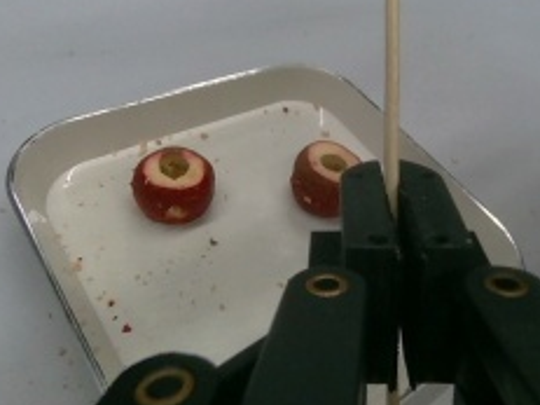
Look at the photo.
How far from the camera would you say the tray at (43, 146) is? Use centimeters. ~19.5 cm
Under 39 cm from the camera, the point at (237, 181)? yes
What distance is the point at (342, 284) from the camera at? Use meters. ~0.067 m
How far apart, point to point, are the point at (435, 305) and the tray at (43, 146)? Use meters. ~0.168 m
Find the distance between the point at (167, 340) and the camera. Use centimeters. ~16.7 cm
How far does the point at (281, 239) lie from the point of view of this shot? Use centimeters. ~19.7 cm
